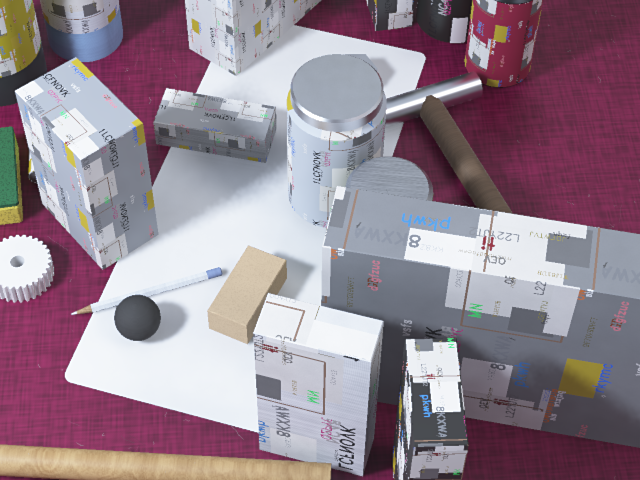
which one is more distant the pencil located at 153,290 or the box located at 317,382
Use a full sentence. Of the two, the pencil located at 153,290 and the box located at 317,382, the farther is the pencil.
which one is more distant the spot at 261,29 or the jar located at 331,129
Use a full sentence. Of the two, the spot at 261,29 and the jar located at 331,129, the farther is the spot at 261,29.
which one is more distant the spot at 93,104 or the spot at 150,142
Use a full sentence. Of the two, the spot at 93,104 and the spot at 150,142, the farther is the spot at 150,142.
